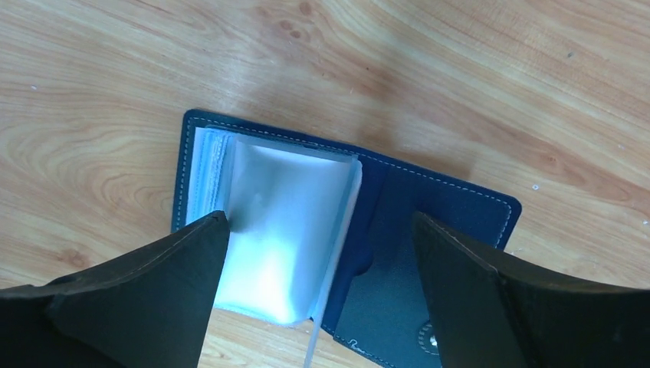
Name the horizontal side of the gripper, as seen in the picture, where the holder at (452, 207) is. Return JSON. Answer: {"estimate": "right"}
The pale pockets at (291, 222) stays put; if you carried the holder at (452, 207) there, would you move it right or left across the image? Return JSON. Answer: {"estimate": "left"}
